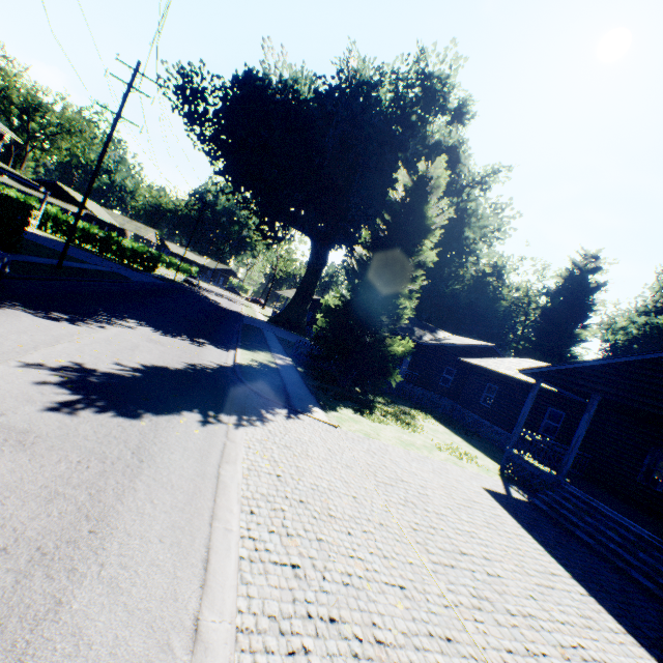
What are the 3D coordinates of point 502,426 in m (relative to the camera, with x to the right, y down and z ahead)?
(11.07, 6.12, 21.41)

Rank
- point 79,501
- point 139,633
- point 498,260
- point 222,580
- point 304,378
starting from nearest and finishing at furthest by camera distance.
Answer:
point 139,633
point 222,580
point 79,501
point 304,378
point 498,260

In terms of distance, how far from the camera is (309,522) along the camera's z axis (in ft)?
17.2

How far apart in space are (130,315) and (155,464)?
11.6 metres

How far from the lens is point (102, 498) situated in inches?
162

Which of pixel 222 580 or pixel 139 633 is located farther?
pixel 222 580

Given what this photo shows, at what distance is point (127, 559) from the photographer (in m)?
3.46

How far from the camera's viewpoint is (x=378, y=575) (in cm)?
476

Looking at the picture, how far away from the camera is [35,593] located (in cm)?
283

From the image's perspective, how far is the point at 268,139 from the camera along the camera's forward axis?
1325 inches

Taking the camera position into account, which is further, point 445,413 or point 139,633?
point 445,413

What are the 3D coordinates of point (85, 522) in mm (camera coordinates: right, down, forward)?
(-2740, 2128, 3691)

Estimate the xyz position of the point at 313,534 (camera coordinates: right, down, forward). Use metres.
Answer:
(-0.27, 3.06, 5.01)

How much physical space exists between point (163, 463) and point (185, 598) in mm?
2405

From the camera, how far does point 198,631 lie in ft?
10.0

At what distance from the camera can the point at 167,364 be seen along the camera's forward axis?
10180mm

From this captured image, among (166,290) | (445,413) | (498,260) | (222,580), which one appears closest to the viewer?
(222,580)

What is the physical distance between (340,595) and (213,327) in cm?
1878

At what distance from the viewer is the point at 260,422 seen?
864cm

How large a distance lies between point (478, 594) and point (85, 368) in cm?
894

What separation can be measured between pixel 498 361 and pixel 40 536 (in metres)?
27.4

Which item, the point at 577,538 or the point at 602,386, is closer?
the point at 577,538

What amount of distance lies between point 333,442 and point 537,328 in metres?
43.1
